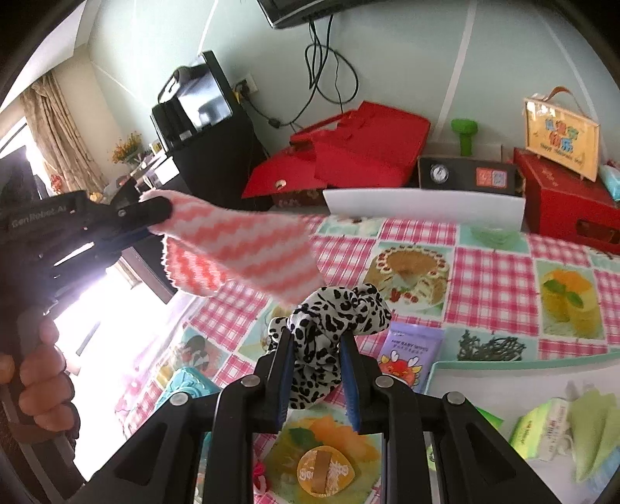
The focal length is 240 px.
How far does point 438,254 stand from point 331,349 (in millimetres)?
247

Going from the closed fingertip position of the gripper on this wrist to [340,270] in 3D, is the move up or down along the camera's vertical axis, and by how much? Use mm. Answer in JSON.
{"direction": "up", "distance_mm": 41}

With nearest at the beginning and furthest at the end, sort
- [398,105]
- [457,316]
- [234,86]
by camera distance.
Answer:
[457,316] → [398,105] → [234,86]

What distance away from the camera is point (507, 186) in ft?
0.893

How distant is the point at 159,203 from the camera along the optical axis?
0.414ft

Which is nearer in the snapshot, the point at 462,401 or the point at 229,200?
the point at 462,401

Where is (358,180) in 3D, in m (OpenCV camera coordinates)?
(0.084, -0.179, 0.426)

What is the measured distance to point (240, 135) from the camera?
647mm

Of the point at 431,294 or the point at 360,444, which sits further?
the point at 431,294

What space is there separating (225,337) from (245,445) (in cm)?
30.2

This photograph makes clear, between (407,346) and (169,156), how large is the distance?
694 mm

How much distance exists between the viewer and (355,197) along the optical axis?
44.7 cm

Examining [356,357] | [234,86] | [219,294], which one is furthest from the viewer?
[234,86]

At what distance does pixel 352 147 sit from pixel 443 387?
1.331 feet

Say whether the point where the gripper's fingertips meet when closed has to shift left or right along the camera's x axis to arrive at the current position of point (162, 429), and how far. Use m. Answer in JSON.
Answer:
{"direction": "left", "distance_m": 0.047}

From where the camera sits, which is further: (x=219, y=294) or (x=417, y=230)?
(x=219, y=294)

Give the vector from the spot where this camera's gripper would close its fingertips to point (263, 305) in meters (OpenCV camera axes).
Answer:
(-0.076, 0.011, 0.218)

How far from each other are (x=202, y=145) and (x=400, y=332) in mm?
689

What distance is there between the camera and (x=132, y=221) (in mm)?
111

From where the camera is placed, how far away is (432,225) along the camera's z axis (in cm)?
33.3

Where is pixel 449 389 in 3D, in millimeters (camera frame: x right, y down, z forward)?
(124, 106, 173)

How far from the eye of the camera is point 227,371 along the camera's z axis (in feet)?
0.922

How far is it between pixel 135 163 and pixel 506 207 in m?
2.089

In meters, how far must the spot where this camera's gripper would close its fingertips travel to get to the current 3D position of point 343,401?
0.122

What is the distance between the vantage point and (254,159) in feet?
2.337

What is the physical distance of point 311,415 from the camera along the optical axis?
0.684ft

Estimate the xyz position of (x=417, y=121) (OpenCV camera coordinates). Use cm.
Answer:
(24.9, -36.5, 44.8)
